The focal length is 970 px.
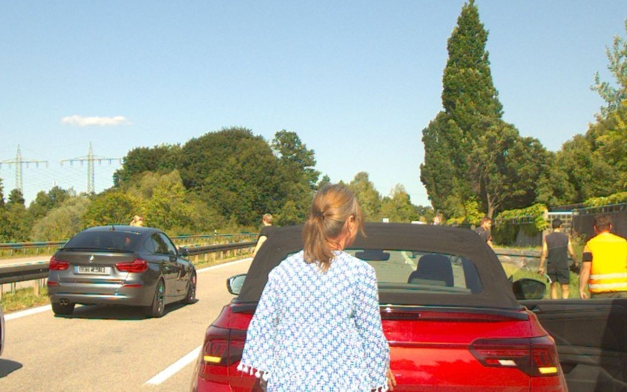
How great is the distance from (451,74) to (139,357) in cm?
5230

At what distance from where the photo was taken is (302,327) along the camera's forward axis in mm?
3622

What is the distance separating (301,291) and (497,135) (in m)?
47.7

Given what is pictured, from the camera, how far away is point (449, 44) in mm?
62449

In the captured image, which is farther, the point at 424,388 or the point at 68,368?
the point at 68,368

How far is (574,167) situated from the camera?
159ft

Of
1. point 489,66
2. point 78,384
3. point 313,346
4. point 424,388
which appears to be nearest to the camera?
point 313,346

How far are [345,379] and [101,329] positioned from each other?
10.9 metres

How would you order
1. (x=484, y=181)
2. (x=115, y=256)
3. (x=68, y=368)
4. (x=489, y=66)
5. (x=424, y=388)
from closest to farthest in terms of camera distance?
(x=424, y=388), (x=68, y=368), (x=115, y=256), (x=484, y=181), (x=489, y=66)

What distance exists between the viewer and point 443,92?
62052 mm

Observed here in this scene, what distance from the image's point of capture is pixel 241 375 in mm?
4056

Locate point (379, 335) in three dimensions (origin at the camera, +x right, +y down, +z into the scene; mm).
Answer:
(247, 502, 3686)

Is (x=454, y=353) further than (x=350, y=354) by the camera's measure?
Yes

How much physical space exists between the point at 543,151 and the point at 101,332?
38746 mm

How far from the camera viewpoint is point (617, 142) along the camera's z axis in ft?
124

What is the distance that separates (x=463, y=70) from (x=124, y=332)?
50097mm

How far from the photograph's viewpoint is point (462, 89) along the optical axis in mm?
60964

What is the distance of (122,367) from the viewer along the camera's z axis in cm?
1023

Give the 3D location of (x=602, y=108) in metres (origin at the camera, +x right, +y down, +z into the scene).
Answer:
(11.55, -3.33, 40.07)

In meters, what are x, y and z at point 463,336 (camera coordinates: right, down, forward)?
(0.61, 0.55, 4.01)

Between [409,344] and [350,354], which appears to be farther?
[409,344]

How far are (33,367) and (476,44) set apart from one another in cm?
5443

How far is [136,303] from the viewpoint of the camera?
15.3 m
